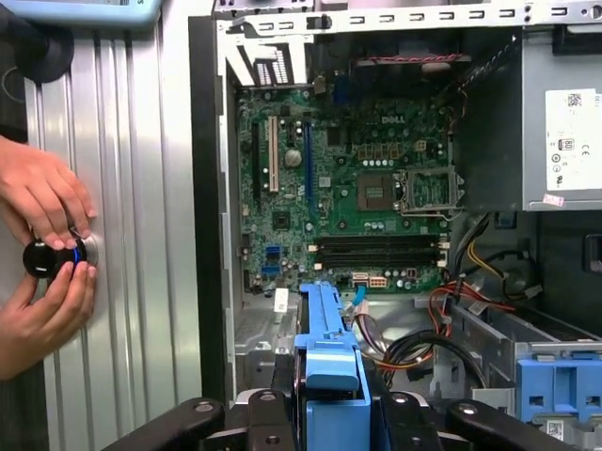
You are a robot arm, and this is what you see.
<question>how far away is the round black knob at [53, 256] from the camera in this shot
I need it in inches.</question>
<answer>About 16.6 in.</answer>
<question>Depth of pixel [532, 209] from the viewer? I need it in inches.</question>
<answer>About 11.4 in.</answer>
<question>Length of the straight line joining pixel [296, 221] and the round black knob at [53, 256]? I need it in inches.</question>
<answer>About 11.1 in.</answer>
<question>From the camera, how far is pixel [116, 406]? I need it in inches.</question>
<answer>About 18.9 in.</answer>
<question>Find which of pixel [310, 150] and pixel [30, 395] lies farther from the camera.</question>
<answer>Pixel [30, 395].</answer>
